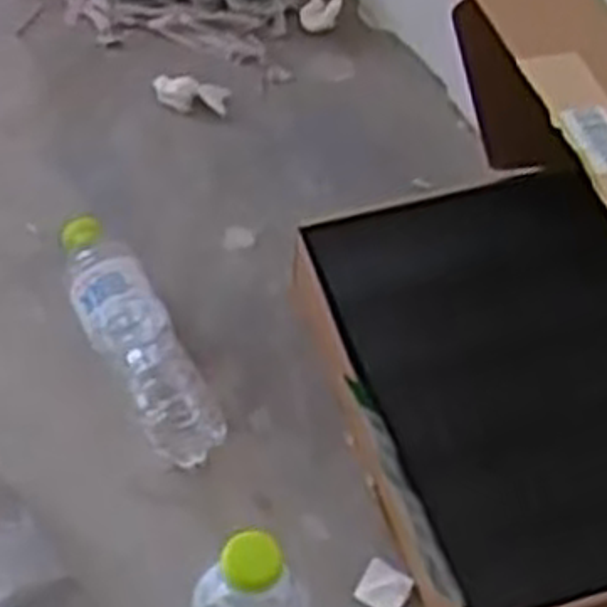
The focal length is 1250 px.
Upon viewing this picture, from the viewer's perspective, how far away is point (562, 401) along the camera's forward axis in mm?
863

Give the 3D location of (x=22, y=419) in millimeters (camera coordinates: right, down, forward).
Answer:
(-206, 85, 914)

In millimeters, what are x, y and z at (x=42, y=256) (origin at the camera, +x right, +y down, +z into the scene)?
(-209, -38, 1000)

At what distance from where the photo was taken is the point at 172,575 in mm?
904

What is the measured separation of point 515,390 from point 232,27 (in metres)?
0.484

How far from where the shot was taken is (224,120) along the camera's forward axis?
3.641ft

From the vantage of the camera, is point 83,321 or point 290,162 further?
point 290,162

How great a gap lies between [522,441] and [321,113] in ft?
1.311

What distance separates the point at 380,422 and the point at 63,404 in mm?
240

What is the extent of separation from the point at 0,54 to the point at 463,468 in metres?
0.590

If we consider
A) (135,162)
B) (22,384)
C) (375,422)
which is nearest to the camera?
(375,422)

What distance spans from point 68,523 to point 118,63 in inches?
17.41

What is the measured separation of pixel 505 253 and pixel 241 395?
0.230 metres

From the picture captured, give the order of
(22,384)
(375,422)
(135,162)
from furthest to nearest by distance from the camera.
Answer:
(135,162), (22,384), (375,422)

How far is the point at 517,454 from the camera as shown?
843mm

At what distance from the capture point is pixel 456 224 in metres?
0.969

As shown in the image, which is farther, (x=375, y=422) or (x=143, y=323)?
(x=143, y=323)

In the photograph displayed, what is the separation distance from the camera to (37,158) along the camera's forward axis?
1.075 m

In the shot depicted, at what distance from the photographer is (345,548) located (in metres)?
0.904

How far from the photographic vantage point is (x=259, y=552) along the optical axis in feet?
2.108

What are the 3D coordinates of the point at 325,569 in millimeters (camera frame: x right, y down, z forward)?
(16, 191, 903)

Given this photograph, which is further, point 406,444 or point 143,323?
point 143,323

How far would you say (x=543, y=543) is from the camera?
811mm
